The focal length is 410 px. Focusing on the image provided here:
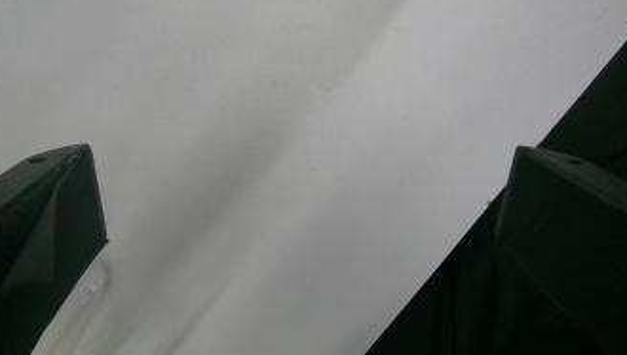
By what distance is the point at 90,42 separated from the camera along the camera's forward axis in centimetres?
14.6

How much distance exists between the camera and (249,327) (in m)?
0.186

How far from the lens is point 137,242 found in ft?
0.541

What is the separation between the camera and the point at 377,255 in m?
0.197

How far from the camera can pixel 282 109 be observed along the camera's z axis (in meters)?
0.171

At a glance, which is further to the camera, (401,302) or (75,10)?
(401,302)

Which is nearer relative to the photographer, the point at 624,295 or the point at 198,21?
the point at 624,295

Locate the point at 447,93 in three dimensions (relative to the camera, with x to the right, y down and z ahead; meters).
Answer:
(0.060, -0.038, 0.191)

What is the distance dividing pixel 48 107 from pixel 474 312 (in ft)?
0.945

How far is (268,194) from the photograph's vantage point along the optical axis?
17.7 centimetres

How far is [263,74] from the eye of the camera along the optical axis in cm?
16.6

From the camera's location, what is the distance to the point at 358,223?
7.54 inches

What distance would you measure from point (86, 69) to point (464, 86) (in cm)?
15.9

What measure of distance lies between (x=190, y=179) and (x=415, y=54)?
0.110 metres

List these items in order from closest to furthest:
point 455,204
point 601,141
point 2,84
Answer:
point 2,84, point 455,204, point 601,141

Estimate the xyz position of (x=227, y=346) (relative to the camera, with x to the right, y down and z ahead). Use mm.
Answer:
(-40, 78, 185)

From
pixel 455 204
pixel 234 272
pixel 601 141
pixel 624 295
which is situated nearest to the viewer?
pixel 624 295

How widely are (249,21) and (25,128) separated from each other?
93mm

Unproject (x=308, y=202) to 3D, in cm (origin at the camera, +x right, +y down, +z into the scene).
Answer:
(-0.2, 1.1, 18.3)

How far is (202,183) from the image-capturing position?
168 mm

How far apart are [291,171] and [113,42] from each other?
3.37 inches

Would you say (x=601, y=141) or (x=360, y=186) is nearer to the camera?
(x=360, y=186)

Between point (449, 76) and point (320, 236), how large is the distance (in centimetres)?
9.2
